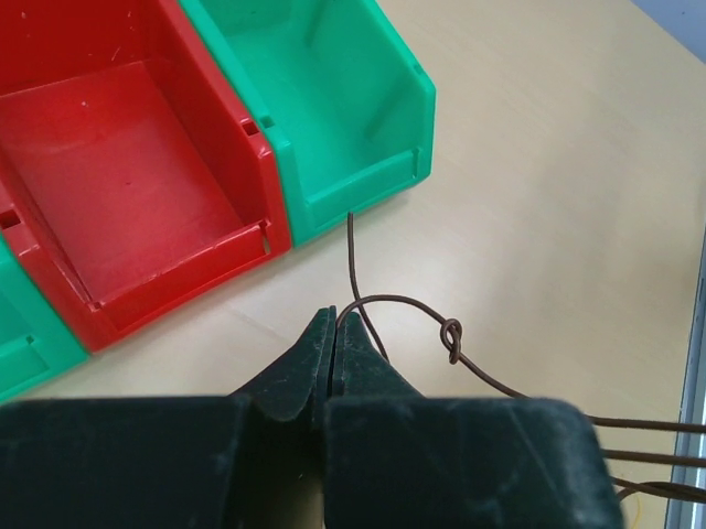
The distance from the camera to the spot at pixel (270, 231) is 25 cm.
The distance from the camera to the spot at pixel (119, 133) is 27 cm.
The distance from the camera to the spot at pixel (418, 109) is 28 cm.
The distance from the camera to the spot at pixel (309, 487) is 6 cm.
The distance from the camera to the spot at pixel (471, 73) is 41 cm.
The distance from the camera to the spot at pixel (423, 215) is 34 cm.
